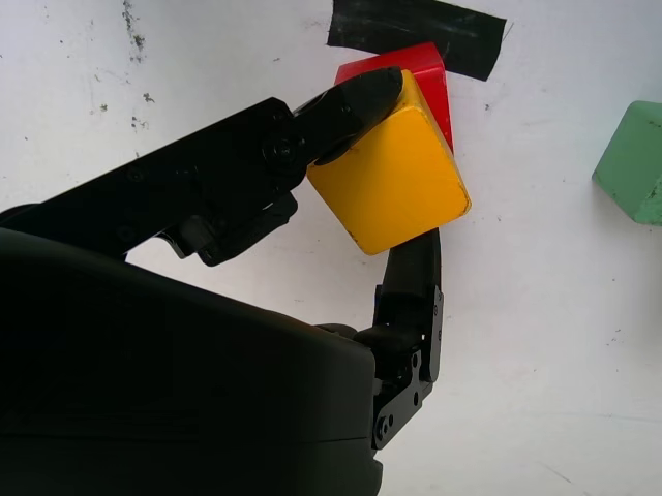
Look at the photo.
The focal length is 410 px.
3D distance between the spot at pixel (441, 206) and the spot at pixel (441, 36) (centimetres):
11
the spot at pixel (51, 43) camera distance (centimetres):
23
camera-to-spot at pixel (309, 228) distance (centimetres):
28
